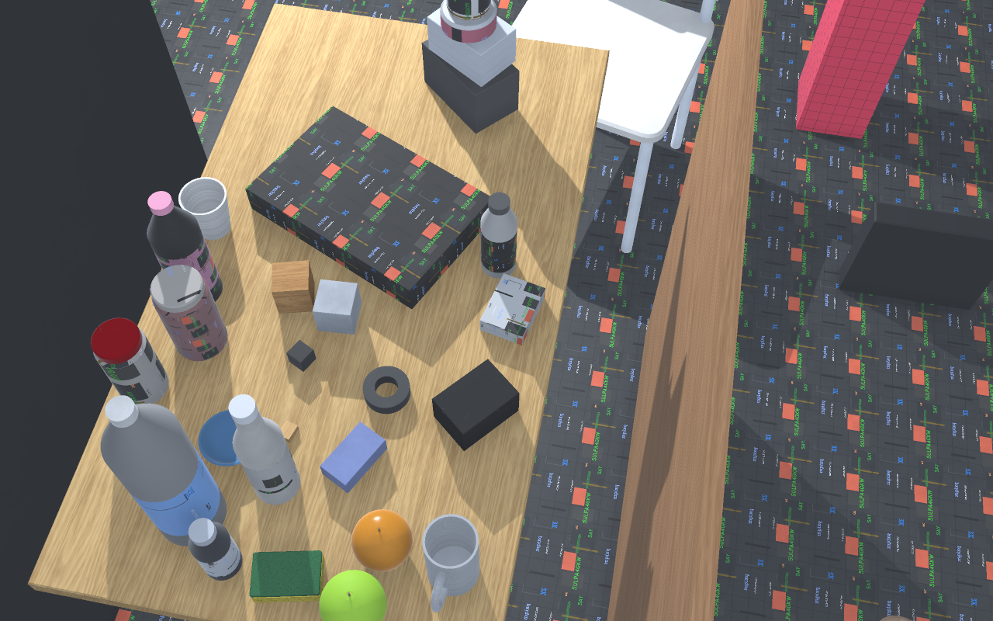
- lens-to-can located at (468, 27) distance: 1.54 m
- lens-to-bottle located at (263, 452) distance: 1.24 m
- lens-to-surface at (479, 381) distance: 1.40 m
- lens-to-jar located at (188, 312) distance: 1.36 m
